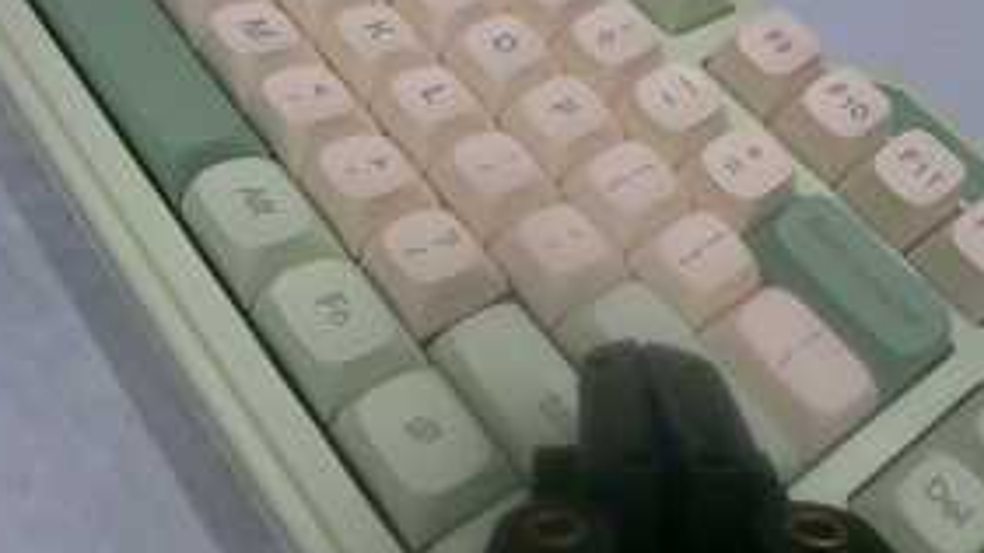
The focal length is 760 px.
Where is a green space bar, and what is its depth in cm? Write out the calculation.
Position in the image: (166, 103)
Edges: (95, 93), (177, 34)
Span in the image = √((177 - 95)² + (93 - 34)²) = 101 px
Real span ≈ 1.7 cm
Depth = focal length × real span / span in the image = 760 × 1.7 / 101 = 12.8 cm
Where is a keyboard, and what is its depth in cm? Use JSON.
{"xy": [428, 176], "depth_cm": 13.1}
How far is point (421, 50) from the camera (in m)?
0.140
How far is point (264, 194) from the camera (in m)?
0.119
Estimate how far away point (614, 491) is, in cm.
7.7
